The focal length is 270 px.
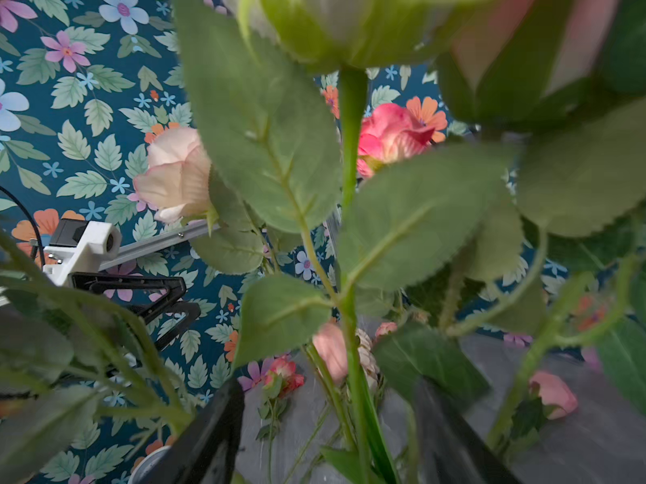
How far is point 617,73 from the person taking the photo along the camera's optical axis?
0.072 metres

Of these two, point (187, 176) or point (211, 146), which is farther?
point (187, 176)

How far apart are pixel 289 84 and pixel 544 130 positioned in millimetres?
77

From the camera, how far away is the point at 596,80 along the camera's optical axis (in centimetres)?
7.4

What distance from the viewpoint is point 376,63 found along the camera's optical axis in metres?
0.071

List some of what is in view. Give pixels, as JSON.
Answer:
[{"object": "green stem", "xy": [353, 377]}]

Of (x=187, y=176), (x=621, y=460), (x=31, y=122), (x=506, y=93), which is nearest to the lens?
(x=506, y=93)

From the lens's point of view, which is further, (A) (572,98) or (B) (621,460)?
(B) (621,460)

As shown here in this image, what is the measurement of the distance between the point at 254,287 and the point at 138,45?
733 millimetres

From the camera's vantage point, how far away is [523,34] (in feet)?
0.210

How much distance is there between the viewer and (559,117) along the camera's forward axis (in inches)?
3.11

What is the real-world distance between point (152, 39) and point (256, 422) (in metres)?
0.811

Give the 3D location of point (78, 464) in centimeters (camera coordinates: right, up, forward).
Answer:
(-47.9, -40.5, 53.2)

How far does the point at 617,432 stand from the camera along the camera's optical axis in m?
0.374

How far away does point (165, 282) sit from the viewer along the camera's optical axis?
0.766 ft

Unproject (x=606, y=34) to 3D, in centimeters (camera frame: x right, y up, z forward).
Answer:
(7.0, 4.8, 6.7)

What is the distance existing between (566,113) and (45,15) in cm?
79.8

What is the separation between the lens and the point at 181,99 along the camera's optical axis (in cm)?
62.8
